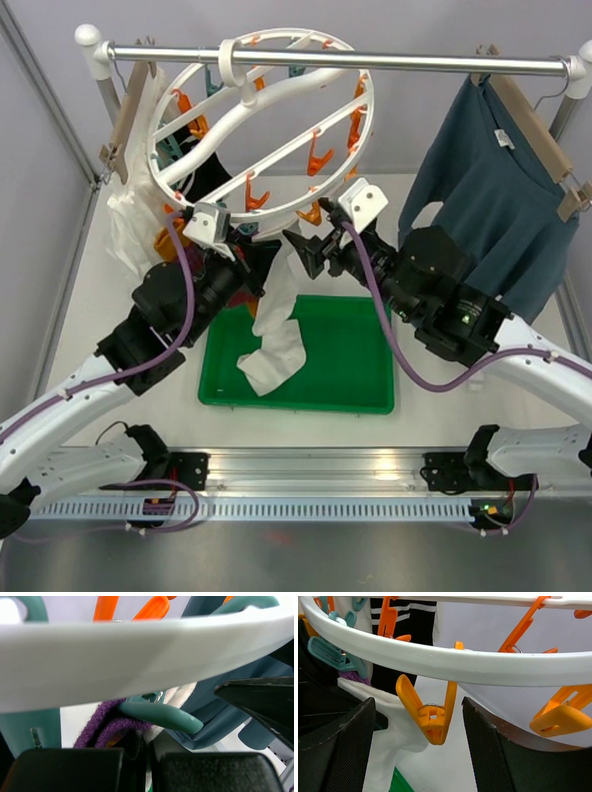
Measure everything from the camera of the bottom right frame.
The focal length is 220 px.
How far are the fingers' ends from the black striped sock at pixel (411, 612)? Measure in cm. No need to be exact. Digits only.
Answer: 25
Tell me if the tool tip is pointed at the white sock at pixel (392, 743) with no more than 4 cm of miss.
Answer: no
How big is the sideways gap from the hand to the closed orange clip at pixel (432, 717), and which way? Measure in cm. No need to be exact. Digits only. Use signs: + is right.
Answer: 1
